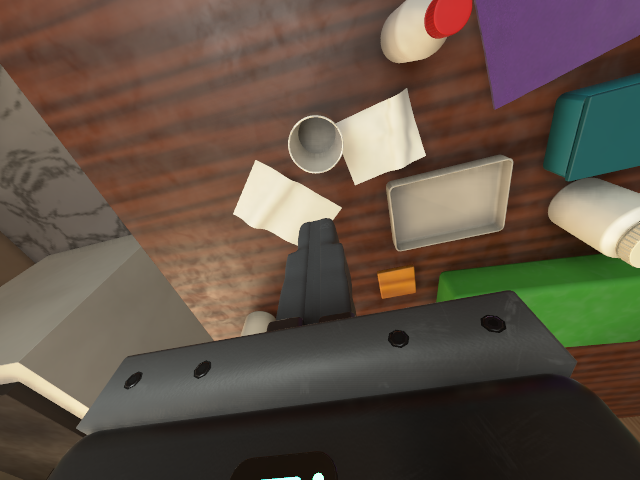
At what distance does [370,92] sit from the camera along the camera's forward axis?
0.38 metres

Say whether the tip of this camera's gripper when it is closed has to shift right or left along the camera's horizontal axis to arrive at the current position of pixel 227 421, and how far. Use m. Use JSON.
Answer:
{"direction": "left", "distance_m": 0.019}

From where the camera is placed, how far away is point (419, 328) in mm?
60

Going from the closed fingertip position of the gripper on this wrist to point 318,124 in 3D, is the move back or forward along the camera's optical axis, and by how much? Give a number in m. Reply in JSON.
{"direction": "forward", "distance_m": 0.245}

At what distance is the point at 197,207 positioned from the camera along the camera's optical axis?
0.49 metres

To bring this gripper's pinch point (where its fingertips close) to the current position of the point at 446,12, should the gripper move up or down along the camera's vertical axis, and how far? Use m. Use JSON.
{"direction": "up", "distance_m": 0.187}

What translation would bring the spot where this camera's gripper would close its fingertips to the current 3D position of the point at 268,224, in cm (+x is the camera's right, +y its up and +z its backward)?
(-10.2, 2.7, -34.9)

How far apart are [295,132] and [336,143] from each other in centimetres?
6.4

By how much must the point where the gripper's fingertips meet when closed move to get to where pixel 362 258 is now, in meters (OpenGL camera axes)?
(0.092, -0.044, -0.397)

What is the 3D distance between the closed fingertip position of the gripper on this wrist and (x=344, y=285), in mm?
62

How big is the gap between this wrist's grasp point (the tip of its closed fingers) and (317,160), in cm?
27.0

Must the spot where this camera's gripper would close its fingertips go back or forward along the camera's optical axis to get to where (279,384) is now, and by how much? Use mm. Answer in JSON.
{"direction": "back", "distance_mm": 97}

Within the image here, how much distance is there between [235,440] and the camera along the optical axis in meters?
0.05

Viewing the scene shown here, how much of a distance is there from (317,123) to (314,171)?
0.10m

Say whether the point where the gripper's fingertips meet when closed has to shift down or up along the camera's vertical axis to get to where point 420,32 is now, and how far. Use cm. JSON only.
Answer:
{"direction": "up", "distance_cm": 19.9}

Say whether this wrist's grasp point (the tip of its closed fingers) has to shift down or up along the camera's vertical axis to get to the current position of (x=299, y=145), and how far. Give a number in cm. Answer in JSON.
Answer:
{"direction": "up", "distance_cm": 14.6}

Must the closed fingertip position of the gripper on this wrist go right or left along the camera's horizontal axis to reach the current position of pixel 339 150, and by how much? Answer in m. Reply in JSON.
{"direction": "right", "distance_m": 0.027}

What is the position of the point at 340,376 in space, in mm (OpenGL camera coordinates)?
(4, -30, -55)

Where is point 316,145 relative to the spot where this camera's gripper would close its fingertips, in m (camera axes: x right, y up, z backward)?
(-0.006, 0.151, -0.262)
